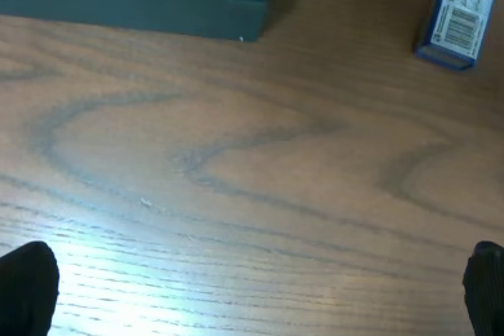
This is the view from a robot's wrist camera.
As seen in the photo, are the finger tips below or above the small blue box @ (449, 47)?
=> below
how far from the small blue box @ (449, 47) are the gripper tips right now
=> roughly 0.240 m
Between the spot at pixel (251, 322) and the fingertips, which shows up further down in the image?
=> the spot at pixel (251, 322)
